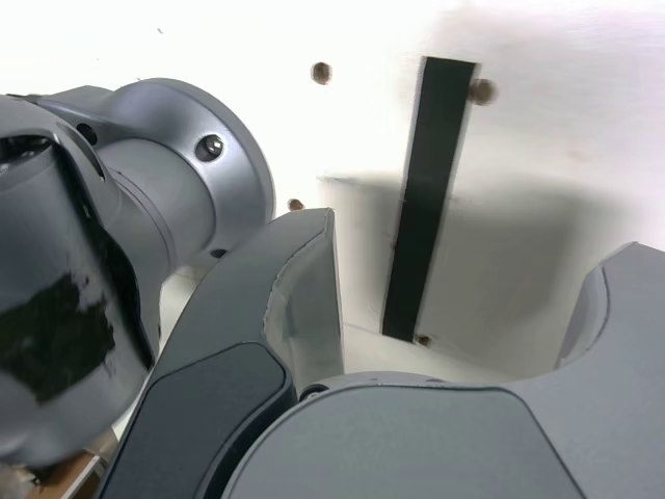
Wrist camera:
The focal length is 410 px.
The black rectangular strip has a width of 2 centimeters.
